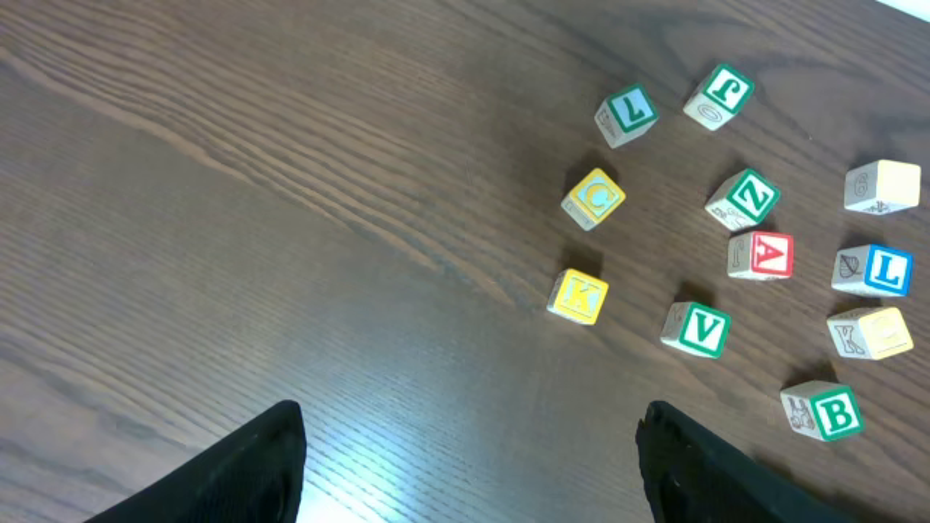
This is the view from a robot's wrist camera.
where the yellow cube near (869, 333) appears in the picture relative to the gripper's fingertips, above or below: Above
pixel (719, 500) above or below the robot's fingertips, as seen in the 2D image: Below
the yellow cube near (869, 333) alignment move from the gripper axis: 27 cm to the right and 11 cm down
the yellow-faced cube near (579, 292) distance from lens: 32 cm
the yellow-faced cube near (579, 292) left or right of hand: Right
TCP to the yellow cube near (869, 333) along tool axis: 19 cm
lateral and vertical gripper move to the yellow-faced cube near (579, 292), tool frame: 7 cm to the right and 9 cm down
